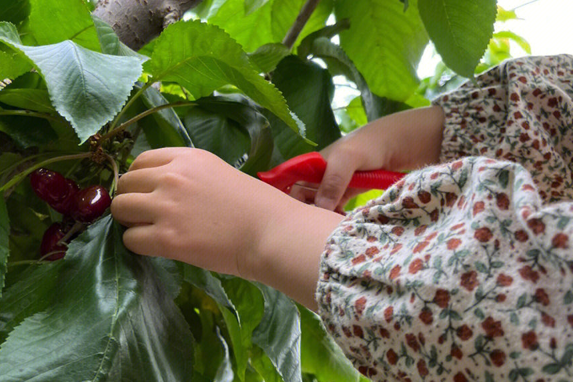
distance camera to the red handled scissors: 724 mm
